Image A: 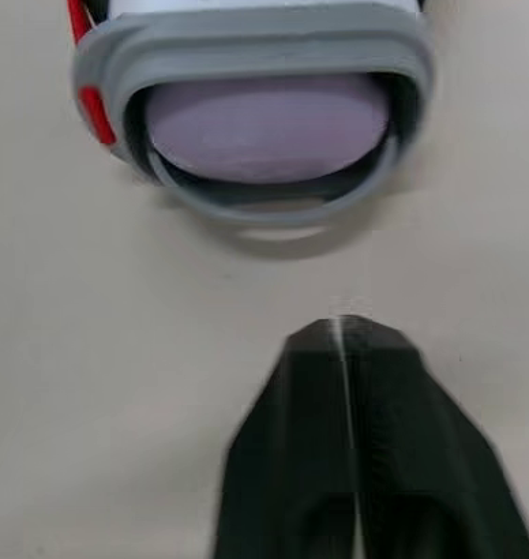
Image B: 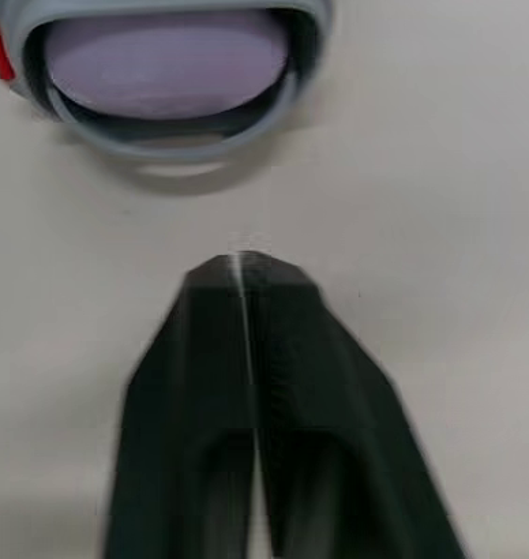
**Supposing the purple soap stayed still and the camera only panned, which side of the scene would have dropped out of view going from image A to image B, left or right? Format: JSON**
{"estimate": "left"}

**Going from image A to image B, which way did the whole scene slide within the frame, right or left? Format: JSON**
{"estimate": "left"}

